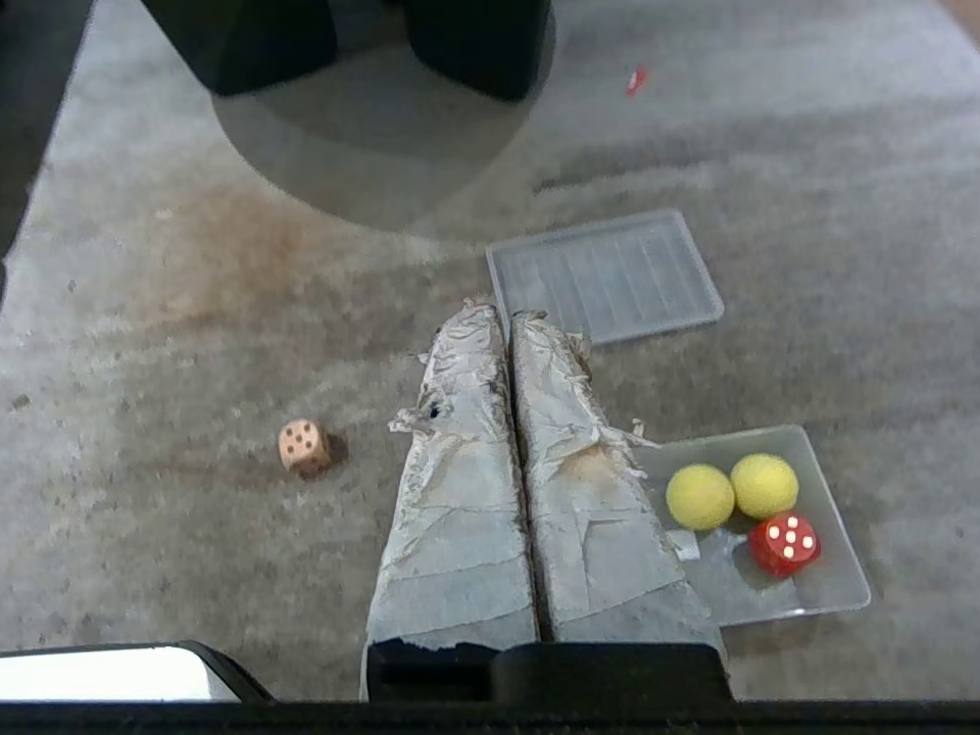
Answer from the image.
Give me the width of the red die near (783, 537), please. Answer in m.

0.061 meters

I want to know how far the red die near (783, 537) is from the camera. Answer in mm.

632 millimeters

